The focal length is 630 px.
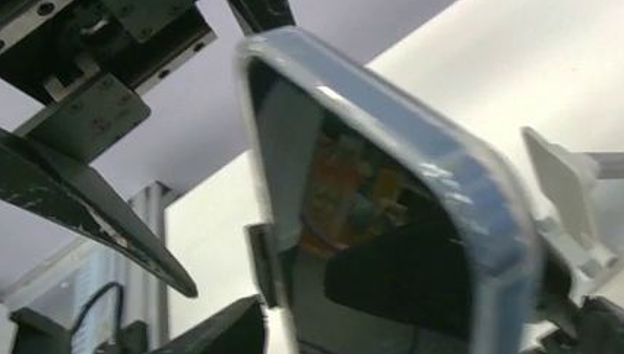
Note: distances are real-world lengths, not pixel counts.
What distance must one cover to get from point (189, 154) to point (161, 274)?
56.0cm

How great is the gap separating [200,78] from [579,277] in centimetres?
50.7

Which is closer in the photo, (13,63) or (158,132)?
(13,63)

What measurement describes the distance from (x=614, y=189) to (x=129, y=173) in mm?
599

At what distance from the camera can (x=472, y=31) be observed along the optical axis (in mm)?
628

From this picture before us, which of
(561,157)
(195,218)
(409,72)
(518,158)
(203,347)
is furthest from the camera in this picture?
(195,218)

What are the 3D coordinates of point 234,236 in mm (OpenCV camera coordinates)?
(-77, 62, 676)

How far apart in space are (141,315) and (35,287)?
0.254 m

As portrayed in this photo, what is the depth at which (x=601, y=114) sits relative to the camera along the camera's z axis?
1.546 feet

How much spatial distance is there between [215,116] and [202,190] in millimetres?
95

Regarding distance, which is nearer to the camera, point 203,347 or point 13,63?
point 203,347

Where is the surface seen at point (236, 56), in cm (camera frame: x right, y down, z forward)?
(-8.0, -13.3, 75.0)

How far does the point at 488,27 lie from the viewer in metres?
0.617

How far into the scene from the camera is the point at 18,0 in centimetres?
22.9

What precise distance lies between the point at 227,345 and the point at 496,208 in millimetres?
57

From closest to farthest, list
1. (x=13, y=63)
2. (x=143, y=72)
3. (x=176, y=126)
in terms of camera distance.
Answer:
(x=13, y=63), (x=143, y=72), (x=176, y=126)

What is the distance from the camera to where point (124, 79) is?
0.296m

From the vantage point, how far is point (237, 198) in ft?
2.340

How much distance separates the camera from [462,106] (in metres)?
0.575

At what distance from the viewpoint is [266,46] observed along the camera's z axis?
13.9 centimetres

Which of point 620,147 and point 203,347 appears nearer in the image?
point 203,347

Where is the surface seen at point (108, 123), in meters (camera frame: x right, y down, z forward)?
(-0.084, -0.022, 0.291)

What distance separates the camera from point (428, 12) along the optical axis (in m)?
0.744
